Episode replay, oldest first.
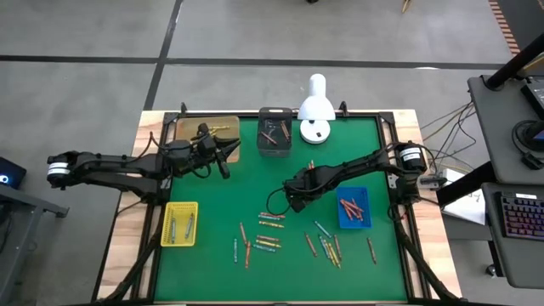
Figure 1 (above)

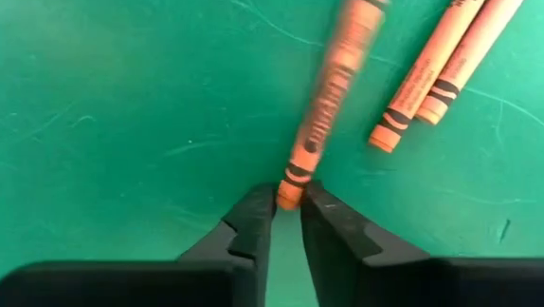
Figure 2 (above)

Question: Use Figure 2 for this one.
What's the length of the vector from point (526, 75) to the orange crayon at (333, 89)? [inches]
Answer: 2.7

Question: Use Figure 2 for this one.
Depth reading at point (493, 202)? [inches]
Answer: 4.5

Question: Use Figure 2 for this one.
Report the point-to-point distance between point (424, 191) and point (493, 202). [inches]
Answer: 1.1

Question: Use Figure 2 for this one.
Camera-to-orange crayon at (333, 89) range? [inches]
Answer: 3.9

